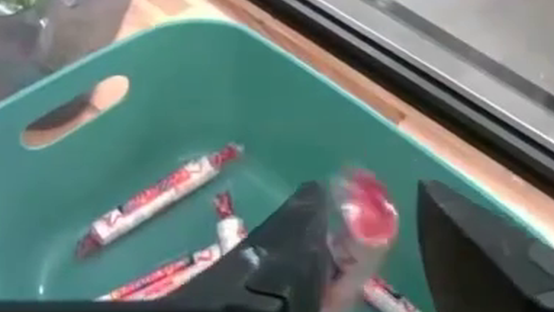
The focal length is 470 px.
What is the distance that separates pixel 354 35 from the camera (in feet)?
1.009

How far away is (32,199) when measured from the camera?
8.22 inches

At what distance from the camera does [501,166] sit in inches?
10.25

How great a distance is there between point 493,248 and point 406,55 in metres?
0.246

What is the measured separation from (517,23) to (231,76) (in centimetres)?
177.6

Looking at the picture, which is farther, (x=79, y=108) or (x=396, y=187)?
(x=79, y=108)

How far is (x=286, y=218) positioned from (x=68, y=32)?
0.640ft

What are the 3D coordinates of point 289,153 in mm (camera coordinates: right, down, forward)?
(7, -2, 237)

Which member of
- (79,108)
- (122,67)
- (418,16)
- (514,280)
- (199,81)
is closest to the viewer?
(514,280)

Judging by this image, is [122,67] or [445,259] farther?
[122,67]

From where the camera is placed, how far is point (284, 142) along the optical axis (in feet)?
0.772

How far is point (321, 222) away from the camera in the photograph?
85mm

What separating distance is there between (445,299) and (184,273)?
0.153 metres

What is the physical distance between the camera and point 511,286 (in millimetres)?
62

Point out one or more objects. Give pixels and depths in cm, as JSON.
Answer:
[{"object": "red-and-white stick candy", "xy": [398, 306], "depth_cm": 20.8}, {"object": "green bin", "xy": [7, 170], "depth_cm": 19.4}]

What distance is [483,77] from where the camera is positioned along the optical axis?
1.497 m

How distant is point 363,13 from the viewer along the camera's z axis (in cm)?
165.5

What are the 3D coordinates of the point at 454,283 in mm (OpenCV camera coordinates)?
(32, 23, 83)
